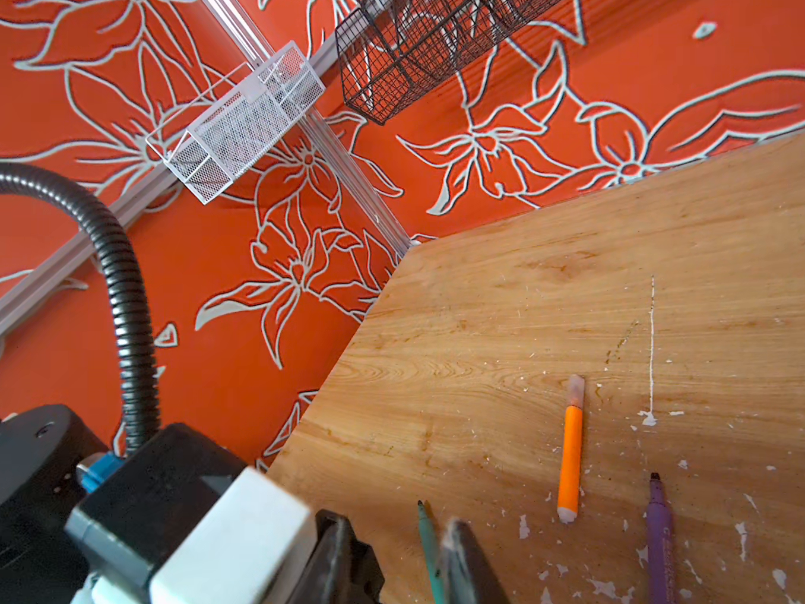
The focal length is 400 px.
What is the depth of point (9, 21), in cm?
54.7
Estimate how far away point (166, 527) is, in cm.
8.7
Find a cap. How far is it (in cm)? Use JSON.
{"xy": [574, 389], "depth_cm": 39.8}
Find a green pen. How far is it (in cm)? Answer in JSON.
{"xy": [432, 563], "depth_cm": 37.5}
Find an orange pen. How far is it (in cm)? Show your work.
Position in the image: (570, 458)
Edges: (566, 523), (579, 376)
Size in pixels = √((579 − 566)² + (523 − 376)²) = 148 px
Actual size ≈ 13.4 cm
Depth = focal length × actual size / size in pixels = 400 × 13.4 / 148 = 36.2 cm
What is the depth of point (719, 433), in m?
0.305
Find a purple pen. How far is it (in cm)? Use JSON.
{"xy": [665, 575], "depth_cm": 26.1}
